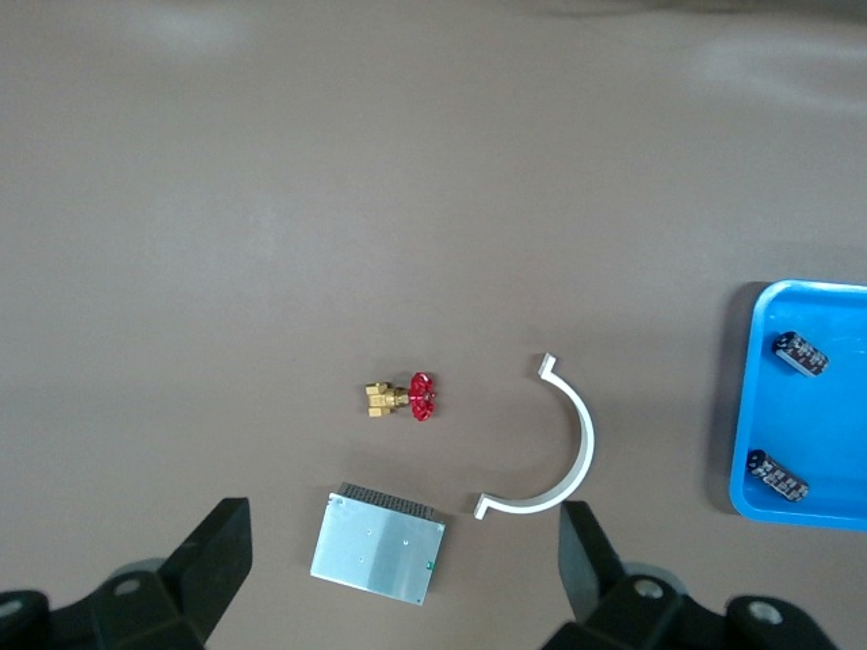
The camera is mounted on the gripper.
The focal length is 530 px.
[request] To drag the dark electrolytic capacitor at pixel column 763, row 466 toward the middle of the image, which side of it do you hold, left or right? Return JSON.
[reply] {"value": "left"}
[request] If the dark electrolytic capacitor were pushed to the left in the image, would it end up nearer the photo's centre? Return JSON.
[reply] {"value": "yes"}
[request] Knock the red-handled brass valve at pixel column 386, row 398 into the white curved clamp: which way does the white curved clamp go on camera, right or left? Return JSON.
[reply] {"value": "right"}
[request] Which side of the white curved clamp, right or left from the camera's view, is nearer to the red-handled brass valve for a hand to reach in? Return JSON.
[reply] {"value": "left"}
